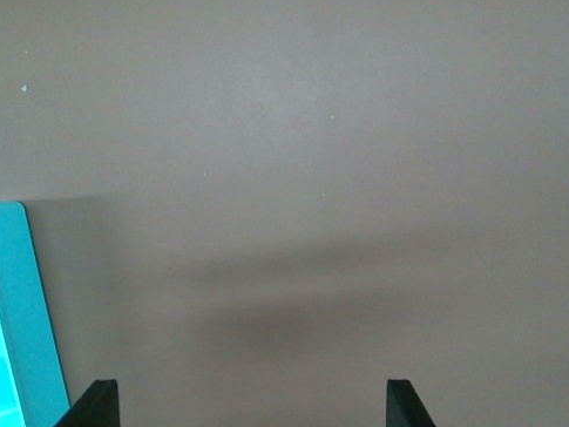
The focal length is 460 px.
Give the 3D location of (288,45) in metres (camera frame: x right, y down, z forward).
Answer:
(0.004, -0.194, 0.525)

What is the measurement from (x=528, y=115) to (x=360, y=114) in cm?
19.5

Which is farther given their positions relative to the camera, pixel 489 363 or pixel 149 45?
pixel 489 363

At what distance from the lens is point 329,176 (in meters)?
0.543

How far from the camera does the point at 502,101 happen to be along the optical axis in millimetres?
527

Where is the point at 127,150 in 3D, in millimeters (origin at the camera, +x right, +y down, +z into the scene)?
(-189, -75, 545)

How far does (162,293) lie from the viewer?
1.858 feet

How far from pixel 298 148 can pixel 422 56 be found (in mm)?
177

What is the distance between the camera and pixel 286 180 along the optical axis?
0.545m

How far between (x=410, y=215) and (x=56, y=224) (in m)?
0.433

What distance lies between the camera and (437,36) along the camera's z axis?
1.705ft

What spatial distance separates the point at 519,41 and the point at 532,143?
0.386 feet

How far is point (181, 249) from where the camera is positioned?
55.9 centimetres

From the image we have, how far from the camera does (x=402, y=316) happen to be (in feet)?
1.844

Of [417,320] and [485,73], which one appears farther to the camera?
[417,320]

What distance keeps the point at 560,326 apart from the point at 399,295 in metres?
0.204

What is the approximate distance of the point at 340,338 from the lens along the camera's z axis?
0.568 m

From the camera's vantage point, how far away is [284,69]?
0.529m

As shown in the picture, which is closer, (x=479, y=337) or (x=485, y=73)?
(x=485, y=73)

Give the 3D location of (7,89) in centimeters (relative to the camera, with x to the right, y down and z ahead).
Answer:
(-33.2, -14.8, 53.9)

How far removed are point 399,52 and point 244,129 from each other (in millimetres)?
200
